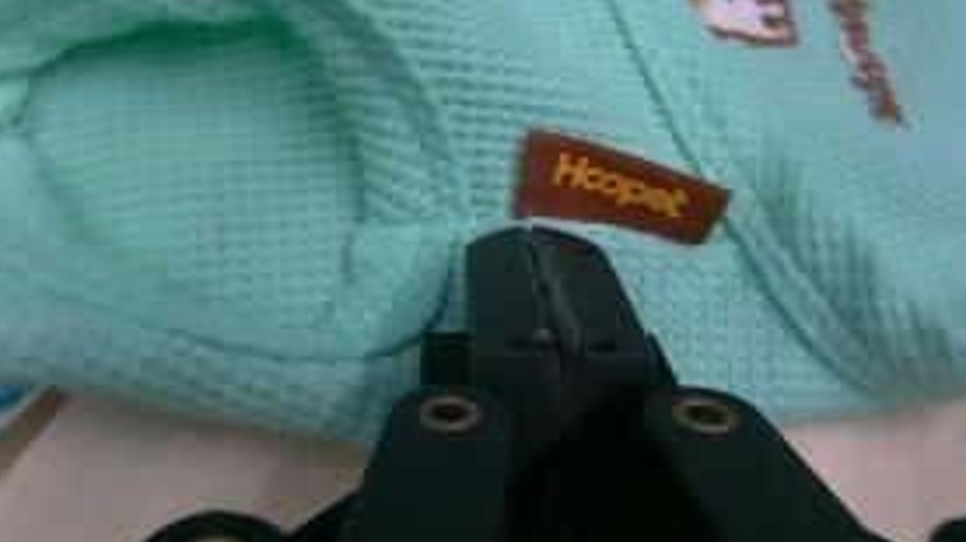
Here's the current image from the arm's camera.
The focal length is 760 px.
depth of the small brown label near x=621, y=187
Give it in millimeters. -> I'd estimate 102 millimeters.
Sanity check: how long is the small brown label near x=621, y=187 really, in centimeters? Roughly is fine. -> 3 centimeters.
